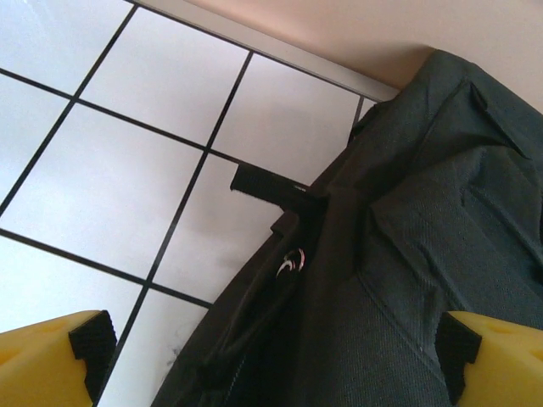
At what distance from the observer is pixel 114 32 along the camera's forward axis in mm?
258

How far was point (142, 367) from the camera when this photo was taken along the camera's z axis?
192mm

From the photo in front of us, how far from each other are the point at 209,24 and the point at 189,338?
24.2 cm

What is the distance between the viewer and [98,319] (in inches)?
3.46

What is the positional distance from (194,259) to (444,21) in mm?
246

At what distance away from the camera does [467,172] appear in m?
0.177

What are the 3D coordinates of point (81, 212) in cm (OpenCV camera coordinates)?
(-12.0, 0.4, 21.2)

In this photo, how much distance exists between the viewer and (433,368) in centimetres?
14.0

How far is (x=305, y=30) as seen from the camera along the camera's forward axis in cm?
27.9

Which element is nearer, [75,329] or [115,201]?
[75,329]

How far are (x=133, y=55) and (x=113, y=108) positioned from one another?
0.161 ft

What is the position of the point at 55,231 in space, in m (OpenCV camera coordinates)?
(-0.133, 0.016, 0.206)

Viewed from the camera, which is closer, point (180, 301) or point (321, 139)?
point (180, 301)

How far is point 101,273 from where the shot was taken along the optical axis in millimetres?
204

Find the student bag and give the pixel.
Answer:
[407, 254]

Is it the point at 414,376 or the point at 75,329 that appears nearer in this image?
the point at 75,329

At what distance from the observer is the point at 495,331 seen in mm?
76

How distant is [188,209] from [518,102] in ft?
0.811
